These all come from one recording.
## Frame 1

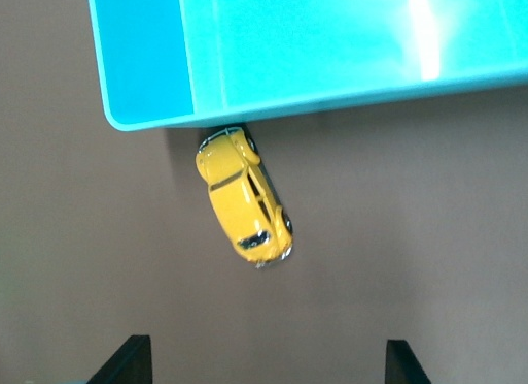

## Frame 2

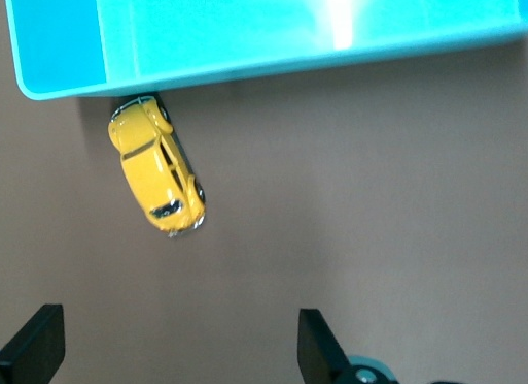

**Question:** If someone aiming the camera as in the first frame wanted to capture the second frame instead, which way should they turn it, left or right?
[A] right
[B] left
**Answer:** [A] right

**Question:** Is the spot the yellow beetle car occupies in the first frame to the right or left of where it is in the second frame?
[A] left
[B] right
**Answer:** [B] right

